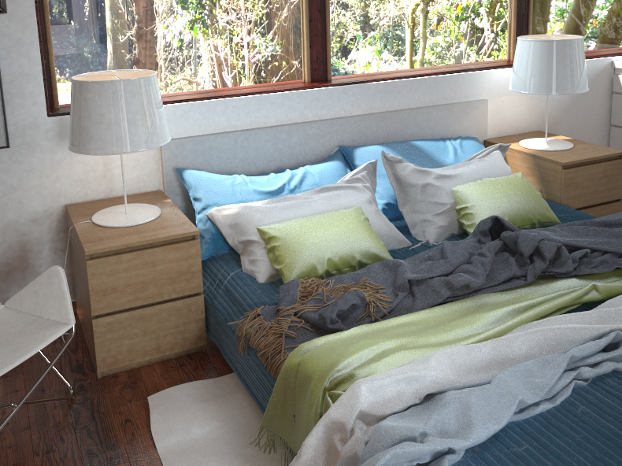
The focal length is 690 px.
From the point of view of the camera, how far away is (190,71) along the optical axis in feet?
10.6

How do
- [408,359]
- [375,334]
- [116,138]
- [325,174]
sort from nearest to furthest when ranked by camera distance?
[408,359], [375,334], [116,138], [325,174]

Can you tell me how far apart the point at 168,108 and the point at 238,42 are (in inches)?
19.9

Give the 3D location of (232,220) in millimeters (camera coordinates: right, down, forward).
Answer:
(-329, -53, 2903)

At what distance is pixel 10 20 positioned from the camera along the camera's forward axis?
106 inches

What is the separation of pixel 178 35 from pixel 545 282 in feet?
6.33

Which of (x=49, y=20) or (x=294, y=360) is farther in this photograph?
(x=49, y=20)

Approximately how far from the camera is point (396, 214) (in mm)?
3347

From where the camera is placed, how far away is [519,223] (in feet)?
10.0

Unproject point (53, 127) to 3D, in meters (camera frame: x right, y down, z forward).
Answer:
(-1.11, -0.45, 2.90)

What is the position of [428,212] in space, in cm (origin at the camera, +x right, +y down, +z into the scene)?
(52, -10, 311)

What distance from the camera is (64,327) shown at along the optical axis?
2.36 m

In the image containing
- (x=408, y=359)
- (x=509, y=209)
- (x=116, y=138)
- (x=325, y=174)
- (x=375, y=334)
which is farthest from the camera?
(x=325, y=174)

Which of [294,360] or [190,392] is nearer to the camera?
[294,360]

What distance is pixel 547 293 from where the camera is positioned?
2.43 m

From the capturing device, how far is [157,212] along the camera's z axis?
2847 millimetres

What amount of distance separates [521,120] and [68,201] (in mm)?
2579

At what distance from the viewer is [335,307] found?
2.30 m

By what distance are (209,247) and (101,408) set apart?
0.76 m

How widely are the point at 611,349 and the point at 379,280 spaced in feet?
2.49

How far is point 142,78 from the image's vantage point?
255 centimetres

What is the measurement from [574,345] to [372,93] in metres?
1.82

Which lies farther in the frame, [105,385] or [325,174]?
[325,174]
